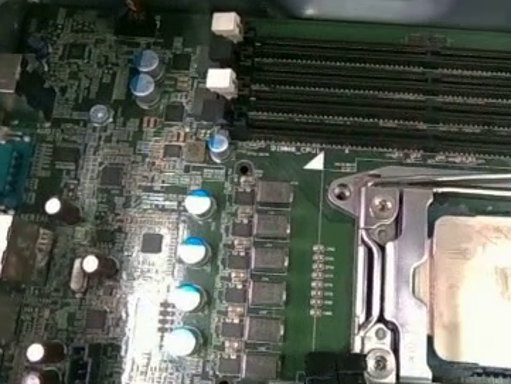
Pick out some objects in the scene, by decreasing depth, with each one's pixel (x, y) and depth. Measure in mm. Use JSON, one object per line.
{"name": "blue cylindrical capacitor", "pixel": [146, 61], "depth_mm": 185}
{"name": "blue cylindrical capacitor", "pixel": [145, 91], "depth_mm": 182}
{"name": "blue cylindrical capacitor", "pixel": [220, 146], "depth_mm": 177}
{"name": "blue cylindrical capacitor", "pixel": [198, 203], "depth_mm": 171}
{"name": "blue cylindrical capacitor", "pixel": [194, 251], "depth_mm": 167}
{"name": "blue cylindrical capacitor", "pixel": [187, 298], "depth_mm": 163}
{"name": "blue cylindrical capacitor", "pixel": [184, 340], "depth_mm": 160}

